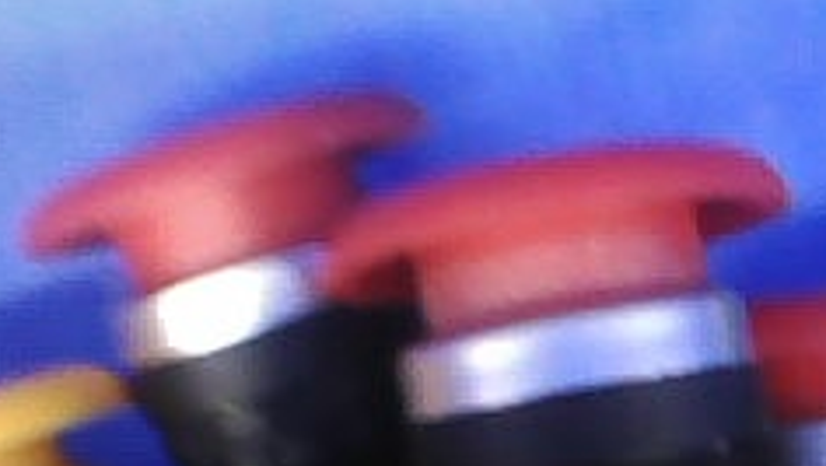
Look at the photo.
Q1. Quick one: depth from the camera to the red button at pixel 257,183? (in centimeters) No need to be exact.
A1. The camera is 15 centimeters from the red button at pixel 257,183.

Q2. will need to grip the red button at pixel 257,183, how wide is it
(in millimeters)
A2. Maybe 12 millimeters.

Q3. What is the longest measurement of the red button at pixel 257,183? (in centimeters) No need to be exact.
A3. It measures roughly 3 centimeters.

